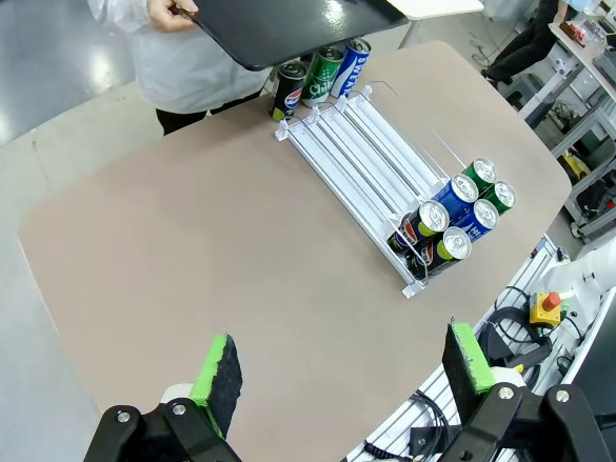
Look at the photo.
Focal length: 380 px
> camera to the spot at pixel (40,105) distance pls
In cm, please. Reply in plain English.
The spot at pixel (40,105) is at a depth of 152.2 centimeters.
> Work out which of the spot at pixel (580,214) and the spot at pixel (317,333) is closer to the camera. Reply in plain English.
Looking at the spot at pixel (580,214) and the spot at pixel (317,333), what sits nearer the lens is the spot at pixel (317,333).
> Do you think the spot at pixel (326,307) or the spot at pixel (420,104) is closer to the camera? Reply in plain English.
Comparing the spot at pixel (326,307) and the spot at pixel (420,104), the smaller distance from the camera belongs to the spot at pixel (326,307).
